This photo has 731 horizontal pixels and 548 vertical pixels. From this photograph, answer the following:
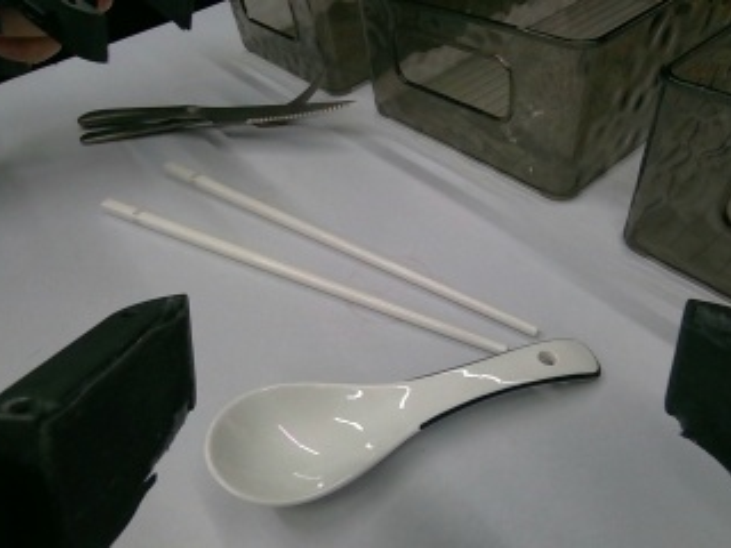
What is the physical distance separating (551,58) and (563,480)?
6.19 inches

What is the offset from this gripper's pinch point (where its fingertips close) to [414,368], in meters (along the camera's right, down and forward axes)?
(0.007, 0.029, 0.075)

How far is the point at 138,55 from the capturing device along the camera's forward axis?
47.2 centimetres

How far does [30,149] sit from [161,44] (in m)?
0.18

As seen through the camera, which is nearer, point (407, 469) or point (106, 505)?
point (106, 505)

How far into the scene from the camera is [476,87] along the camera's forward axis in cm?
31.9

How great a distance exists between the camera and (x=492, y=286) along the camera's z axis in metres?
0.21

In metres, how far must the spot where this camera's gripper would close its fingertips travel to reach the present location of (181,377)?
0.05

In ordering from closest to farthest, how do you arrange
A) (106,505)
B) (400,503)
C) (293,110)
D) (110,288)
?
1. (106,505)
2. (400,503)
3. (110,288)
4. (293,110)

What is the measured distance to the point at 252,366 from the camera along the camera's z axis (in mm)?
202

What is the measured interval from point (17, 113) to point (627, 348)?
1.605 feet

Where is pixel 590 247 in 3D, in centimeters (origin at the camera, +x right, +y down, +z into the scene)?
(9.8, -1.1, 21.3)

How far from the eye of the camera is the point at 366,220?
25.1 centimetres

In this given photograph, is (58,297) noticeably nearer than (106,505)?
No

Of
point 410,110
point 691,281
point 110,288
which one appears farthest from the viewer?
point 410,110

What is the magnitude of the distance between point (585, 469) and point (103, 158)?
0.34 m

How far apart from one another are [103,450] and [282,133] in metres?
0.29

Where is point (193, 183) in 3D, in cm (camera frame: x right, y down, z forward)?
(-10.4, -5.5, 30.4)

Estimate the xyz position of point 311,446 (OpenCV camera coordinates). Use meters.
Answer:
(-0.018, 0.059, 0.170)

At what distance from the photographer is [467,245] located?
22.7cm

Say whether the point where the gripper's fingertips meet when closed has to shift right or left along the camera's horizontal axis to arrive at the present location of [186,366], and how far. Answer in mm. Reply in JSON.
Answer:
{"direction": "left", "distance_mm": 41}

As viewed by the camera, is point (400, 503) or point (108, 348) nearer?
point (108, 348)

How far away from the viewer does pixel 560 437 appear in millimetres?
159

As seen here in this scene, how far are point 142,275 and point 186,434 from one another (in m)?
0.10

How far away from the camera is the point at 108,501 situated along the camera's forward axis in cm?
6.4

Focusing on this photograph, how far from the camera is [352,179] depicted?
0.28 metres

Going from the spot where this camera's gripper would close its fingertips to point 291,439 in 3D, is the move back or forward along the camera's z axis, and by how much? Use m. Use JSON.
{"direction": "forward", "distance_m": 0.057}
